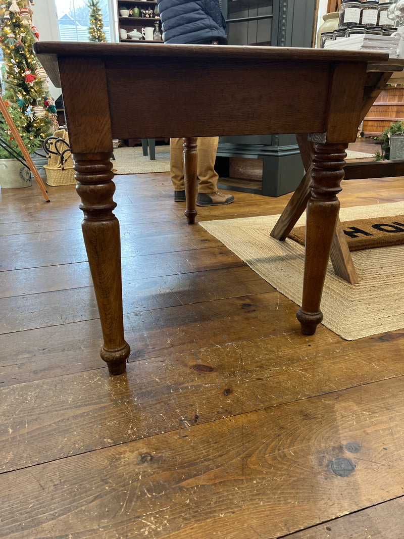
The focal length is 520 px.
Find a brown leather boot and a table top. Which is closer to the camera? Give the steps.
Brown leather boot: at (214, 199), depth ≈ 317.9 cm
Table top: at (201, 52), depth ≈ 120.7 cm
Depths: 120.7 < 317.9
Answer: table top
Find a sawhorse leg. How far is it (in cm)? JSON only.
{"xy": [298, 209], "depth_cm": 213.1}
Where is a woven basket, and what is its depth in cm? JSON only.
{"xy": [57, 160], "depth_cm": 399.4}
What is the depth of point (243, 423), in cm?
128.0
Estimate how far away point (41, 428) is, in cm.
127.3
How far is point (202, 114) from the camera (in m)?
1.30
